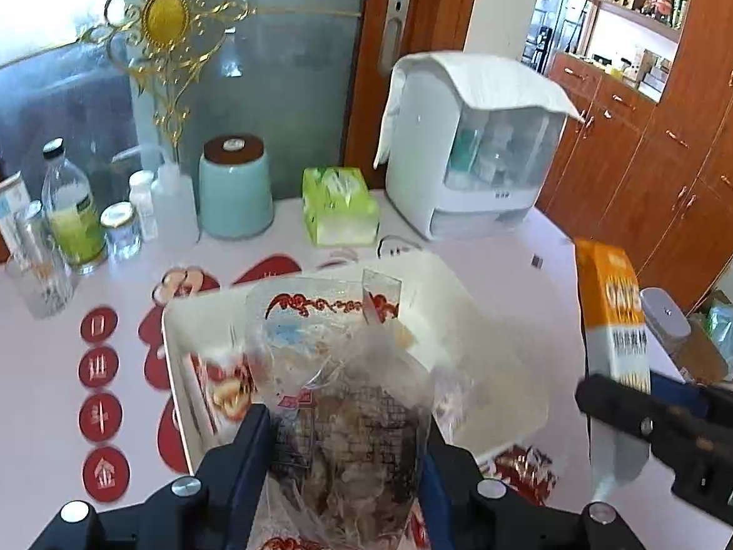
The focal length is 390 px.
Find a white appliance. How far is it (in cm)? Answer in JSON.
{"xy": [472, 144], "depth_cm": 48.4}
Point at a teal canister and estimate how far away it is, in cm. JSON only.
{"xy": [235, 188], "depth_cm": 48.9}
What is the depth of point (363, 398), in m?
0.10
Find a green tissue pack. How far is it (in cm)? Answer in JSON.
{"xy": [338, 203], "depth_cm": 52.5}
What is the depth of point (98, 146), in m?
0.46
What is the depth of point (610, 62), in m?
1.31
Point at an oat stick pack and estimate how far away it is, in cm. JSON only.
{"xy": [614, 345], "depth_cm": 13.4}
